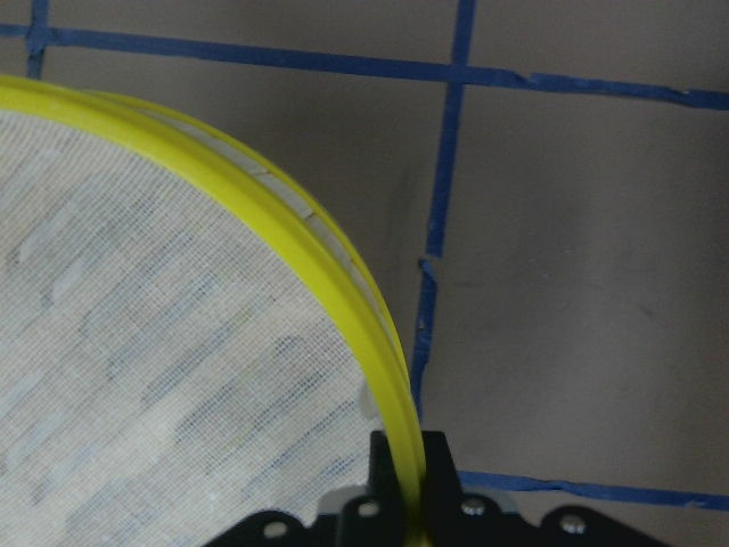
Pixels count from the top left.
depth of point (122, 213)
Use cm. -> 14.7cm
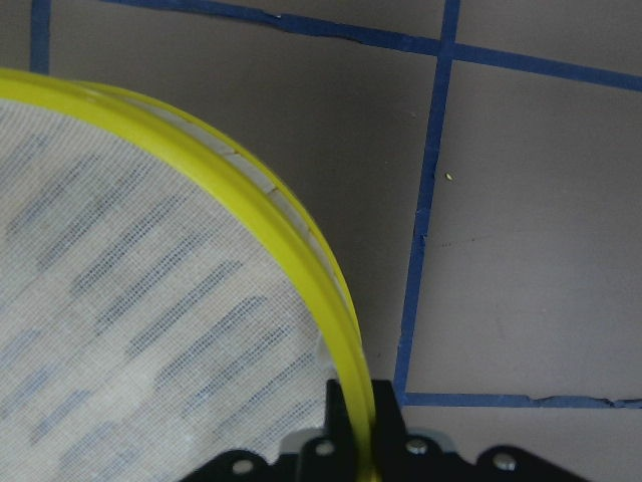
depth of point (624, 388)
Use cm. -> 36.1cm
